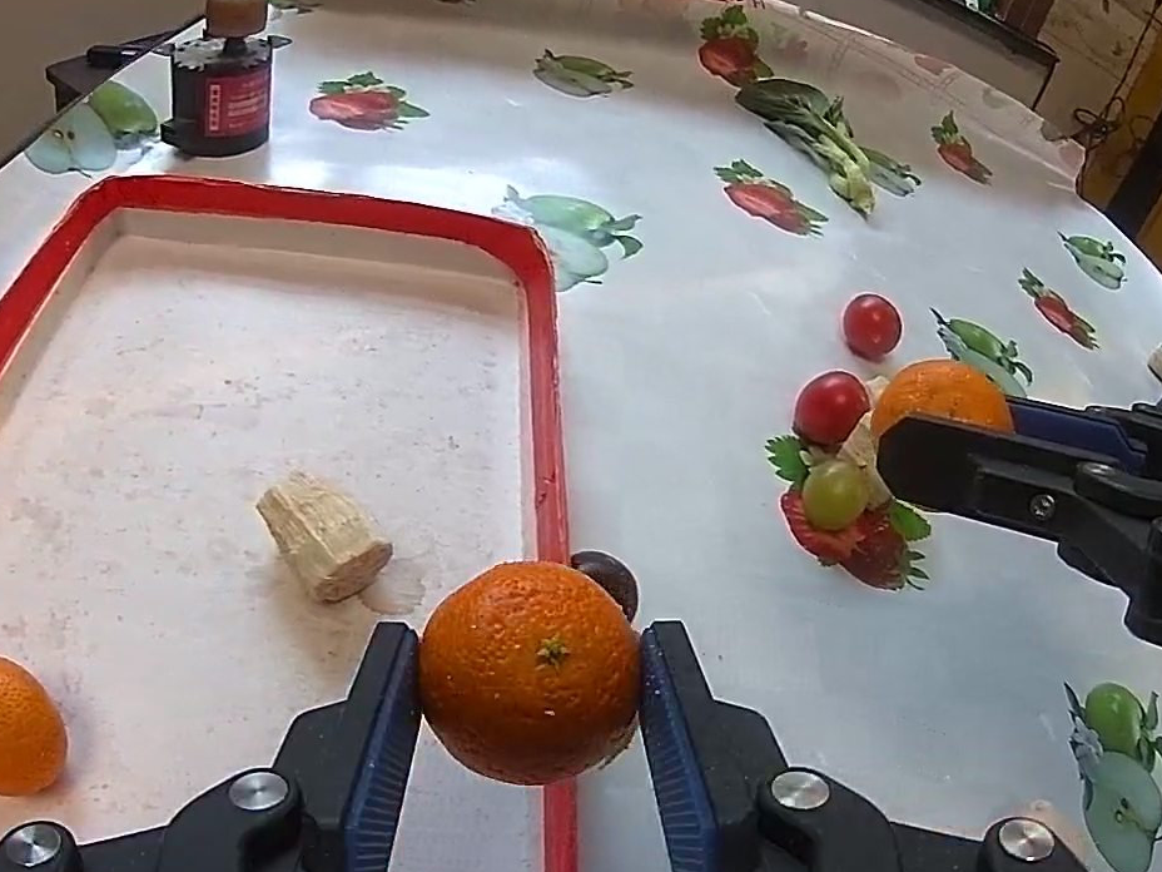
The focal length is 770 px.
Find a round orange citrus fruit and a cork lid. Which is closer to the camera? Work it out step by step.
Round orange citrus fruit: pixel (526, 660), depth ~ 10.8 cm
Cork lid: pixel (234, 10), depth ~ 32.8 cm
Compare the depths: 10.8 < 32.8
Closer to the camera: round orange citrus fruit
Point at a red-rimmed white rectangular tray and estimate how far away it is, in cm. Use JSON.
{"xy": [192, 338], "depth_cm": 27.9}
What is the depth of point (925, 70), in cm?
63.3
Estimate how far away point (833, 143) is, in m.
0.532
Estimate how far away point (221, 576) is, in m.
0.217
